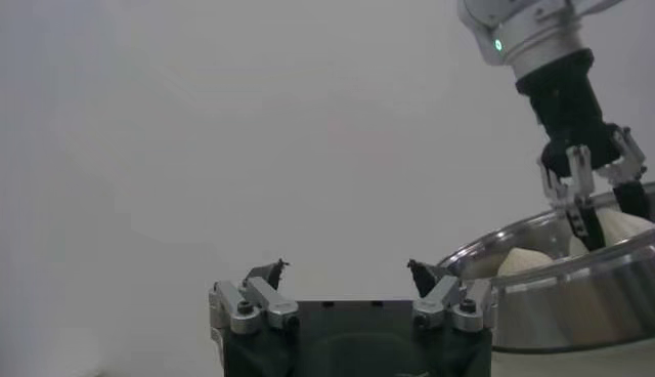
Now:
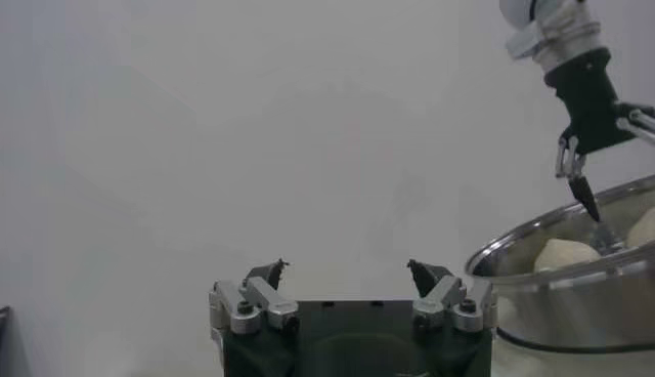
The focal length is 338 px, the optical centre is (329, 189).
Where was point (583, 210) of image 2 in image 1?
[545, 222]
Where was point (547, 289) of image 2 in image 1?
[504, 293]
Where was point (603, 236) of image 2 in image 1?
[560, 247]
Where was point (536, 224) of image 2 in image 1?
[500, 235]
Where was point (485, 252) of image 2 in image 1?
[452, 259]
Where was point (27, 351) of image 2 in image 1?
out of view
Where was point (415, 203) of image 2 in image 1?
[389, 209]
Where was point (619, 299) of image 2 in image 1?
[566, 303]
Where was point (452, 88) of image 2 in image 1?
[430, 100]
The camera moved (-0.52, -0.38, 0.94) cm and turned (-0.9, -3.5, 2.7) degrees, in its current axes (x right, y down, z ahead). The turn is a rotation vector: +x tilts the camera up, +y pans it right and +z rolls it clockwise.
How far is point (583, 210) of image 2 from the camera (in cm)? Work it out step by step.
In image 1: (545, 222)
Lens distortion: small
Without the rotation = (545, 222) rotated by (0.9, 3.5, -2.7) degrees = (576, 207)
Shift in x = 576 − 583 = -7 px, too small to triangulate
Estimated depth ≈ 47.4 cm
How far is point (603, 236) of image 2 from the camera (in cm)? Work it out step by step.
In image 1: (560, 247)
Lens distortion: small
Without the rotation = (560, 247) rotated by (0.9, 3.5, -2.7) degrees = (594, 232)
Shift in x = 594 − 603 = -9 px, too small to triangulate
Estimated depth ≈ 45.2 cm
